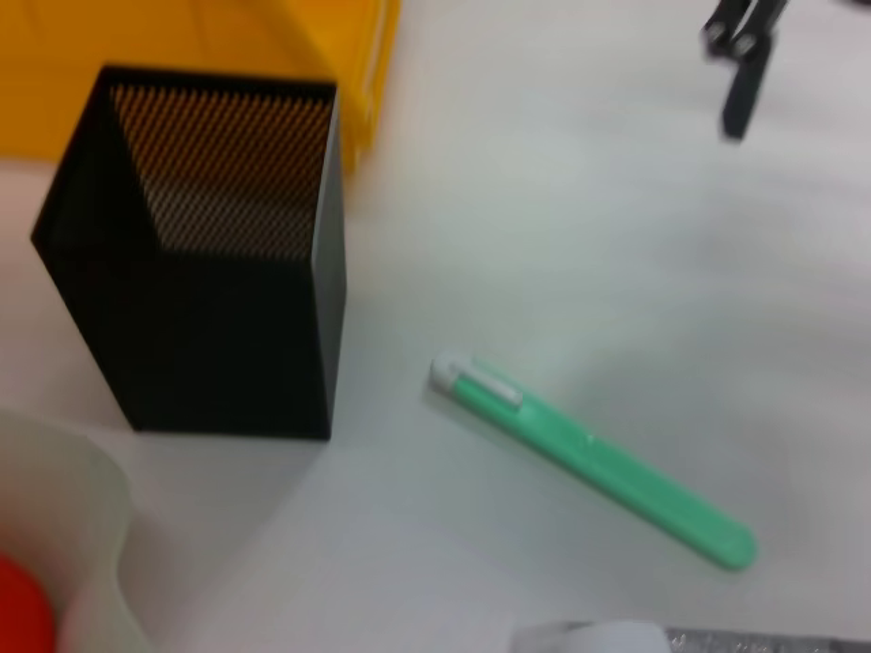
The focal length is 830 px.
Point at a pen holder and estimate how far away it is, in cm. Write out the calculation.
Pixel: (188, 231)
Edges: (181, 430), (198, 75)
Apparent size = sqrt((198 - 181)^2 + (430 - 75)^2) = 355 px
Real size ≈ 12.3 cm
Distance = focal length * real size / apparent size = 830 * 12.3 / 355 = 28.8 cm
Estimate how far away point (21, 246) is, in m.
0.35
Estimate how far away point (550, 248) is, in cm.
36.8
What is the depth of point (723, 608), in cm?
27.9
